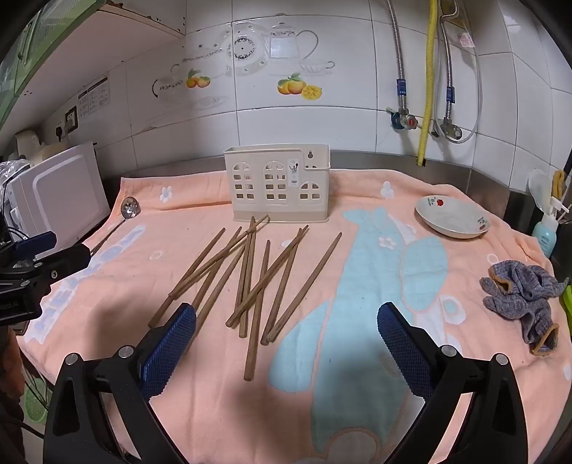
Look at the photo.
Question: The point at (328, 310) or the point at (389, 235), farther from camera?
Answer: the point at (389, 235)

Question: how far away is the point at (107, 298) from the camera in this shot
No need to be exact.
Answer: around 25 cm

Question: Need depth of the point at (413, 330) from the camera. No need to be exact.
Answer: around 7 cm

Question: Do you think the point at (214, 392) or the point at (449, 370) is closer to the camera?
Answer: the point at (449, 370)

